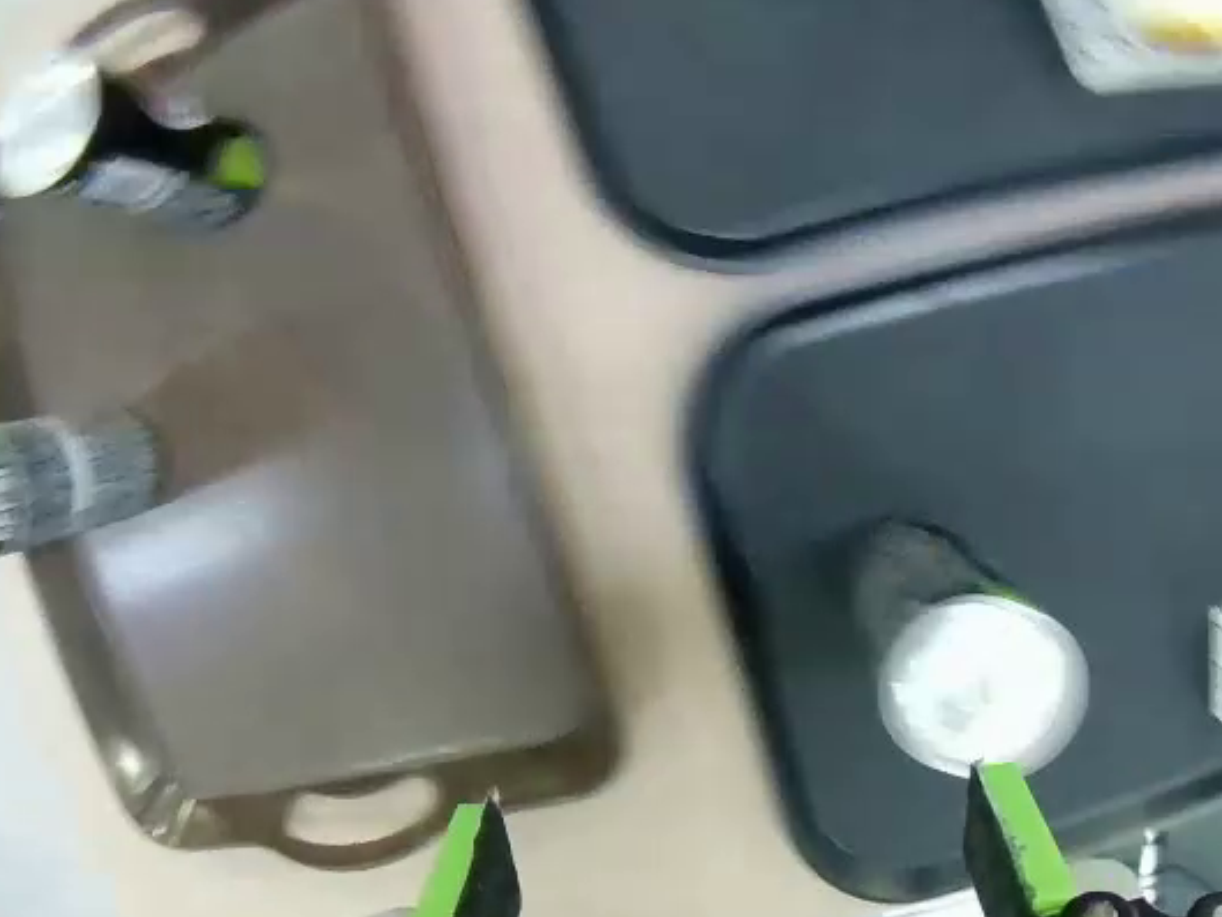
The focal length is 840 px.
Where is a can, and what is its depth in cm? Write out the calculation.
Location: (980, 673)
Edge pixels: (892, 737), (1011, 589)
Apparent size = √((1011 - 892)² + (737 - 589)²) = 190 px
True size ≈ 5.3 cm
Distance = focal length · true size / apparent size = 840 · 5.3 / 190 = 23.4 cm
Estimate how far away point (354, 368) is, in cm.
32.6
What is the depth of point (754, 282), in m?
0.31
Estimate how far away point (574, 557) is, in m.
0.34
